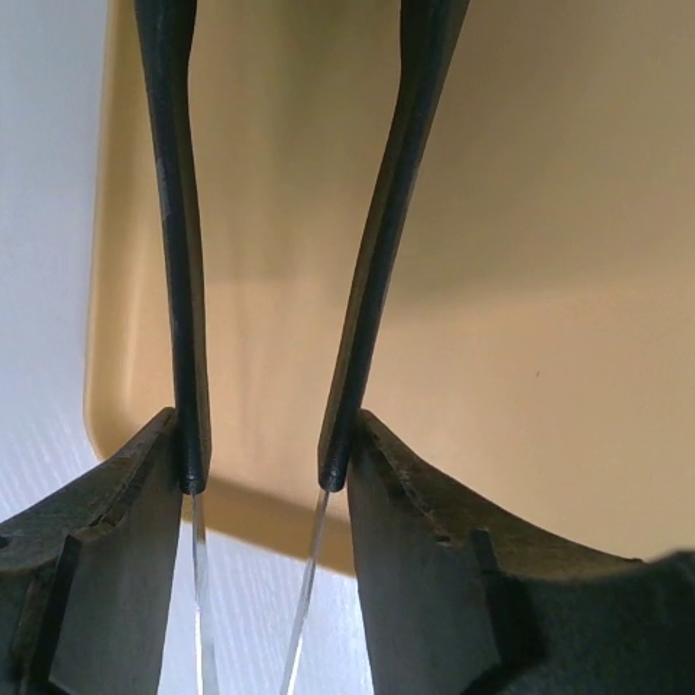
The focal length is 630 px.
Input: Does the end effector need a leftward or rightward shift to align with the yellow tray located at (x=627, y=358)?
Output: right
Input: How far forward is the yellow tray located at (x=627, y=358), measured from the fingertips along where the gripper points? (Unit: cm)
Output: ~1.4cm
